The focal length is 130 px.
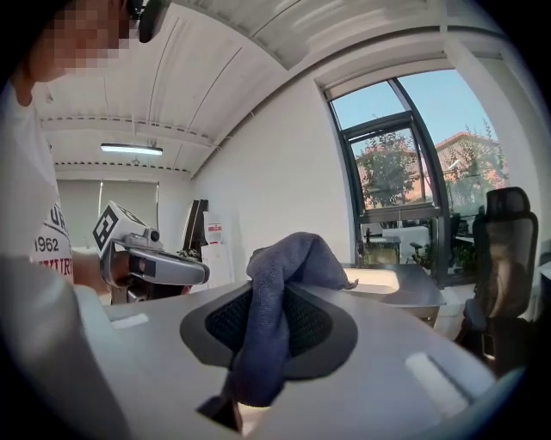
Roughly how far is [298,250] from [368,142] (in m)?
1.57

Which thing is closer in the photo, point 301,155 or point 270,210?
point 301,155

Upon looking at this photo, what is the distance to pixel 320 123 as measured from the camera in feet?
3.48

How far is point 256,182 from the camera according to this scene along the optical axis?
5.604ft

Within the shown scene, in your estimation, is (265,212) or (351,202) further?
(265,212)

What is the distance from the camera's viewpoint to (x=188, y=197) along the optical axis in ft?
11.97

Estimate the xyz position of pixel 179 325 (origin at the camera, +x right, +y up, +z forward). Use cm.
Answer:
(-4.0, -4.7, 3.9)

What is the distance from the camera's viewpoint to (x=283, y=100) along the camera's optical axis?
4.471 ft

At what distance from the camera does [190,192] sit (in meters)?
3.70

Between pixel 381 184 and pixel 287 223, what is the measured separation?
1.02 metres

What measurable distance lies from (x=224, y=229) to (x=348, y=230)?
2.05m

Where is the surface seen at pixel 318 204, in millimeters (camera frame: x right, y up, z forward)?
(412, 116, 1108)

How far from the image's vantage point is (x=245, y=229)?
6.132ft

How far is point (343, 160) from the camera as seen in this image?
109.4 centimetres

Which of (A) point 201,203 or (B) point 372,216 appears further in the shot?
(A) point 201,203

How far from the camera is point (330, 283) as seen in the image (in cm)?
9.9

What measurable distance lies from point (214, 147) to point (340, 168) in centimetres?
254.6
